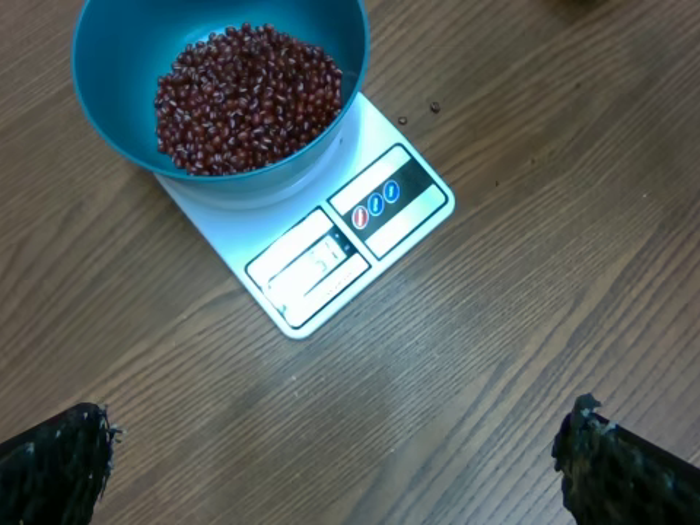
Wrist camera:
depth to pixel 400,479 = 31.0 cm.
pixel 601,379 camera distance = 32.4 cm.
pixel 420,476 depth (from camera) = 31.0 cm.
pixel 601,379 ↔ pixel 629,207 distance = 12.9 cm.
measured depth of pixel 226,143 = 30.2 cm.
